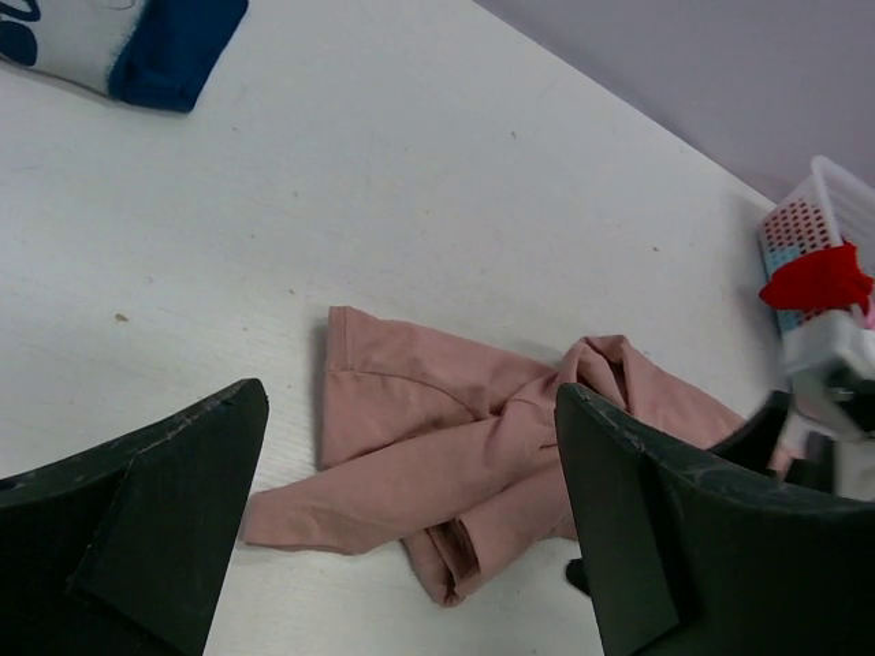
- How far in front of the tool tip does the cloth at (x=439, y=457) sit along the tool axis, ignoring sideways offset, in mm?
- about 76 millimetres
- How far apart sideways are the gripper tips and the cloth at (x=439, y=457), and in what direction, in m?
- right 0.013 metres
